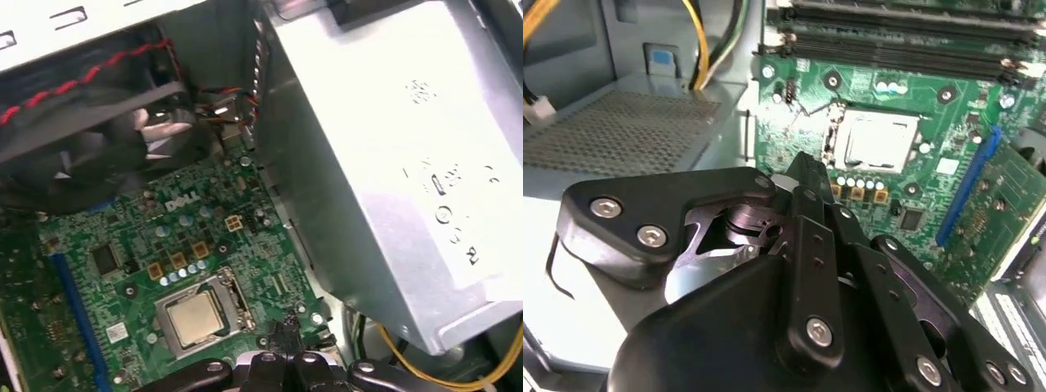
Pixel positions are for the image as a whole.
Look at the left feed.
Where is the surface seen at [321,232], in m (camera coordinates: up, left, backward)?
(-0.019, -0.034, -0.185)

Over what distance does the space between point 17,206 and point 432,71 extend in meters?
0.19

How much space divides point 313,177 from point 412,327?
75 mm

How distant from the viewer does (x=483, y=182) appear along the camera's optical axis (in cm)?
11.7

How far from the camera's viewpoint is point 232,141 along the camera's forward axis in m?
0.26

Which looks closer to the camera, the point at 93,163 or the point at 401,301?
the point at 401,301

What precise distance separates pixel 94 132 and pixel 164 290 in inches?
5.65

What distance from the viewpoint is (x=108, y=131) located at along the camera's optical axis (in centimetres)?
14.0

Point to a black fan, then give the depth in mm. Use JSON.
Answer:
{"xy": [90, 147], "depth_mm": 138}

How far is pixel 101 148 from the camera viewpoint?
13.9 centimetres

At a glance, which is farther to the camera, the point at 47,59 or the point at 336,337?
the point at 336,337

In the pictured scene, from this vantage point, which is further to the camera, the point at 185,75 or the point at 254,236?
the point at 254,236

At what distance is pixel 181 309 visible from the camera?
0.24 m

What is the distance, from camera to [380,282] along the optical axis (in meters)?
0.13

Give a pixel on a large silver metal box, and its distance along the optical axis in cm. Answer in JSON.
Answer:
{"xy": [392, 163], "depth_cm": 11.6}

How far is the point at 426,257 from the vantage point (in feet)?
0.37

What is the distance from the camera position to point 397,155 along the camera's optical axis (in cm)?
11.7

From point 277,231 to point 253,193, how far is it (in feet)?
0.12

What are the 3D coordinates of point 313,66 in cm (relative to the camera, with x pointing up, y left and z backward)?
(5.0, -1.9, -11.9)

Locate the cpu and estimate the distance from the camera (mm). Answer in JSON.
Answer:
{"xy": [193, 317], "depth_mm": 236}
